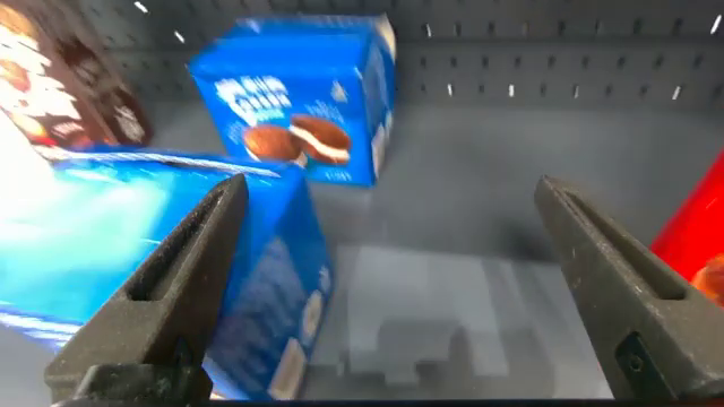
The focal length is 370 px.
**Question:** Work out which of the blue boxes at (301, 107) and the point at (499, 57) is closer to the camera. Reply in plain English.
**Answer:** Should be the blue boxes at (301, 107).

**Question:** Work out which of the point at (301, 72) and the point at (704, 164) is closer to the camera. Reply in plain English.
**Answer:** Should be the point at (301, 72).

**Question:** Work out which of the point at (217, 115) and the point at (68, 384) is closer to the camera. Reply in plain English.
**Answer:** Should be the point at (68, 384).

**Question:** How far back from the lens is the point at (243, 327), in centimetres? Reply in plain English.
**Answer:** The depth is 11.4 centimetres.

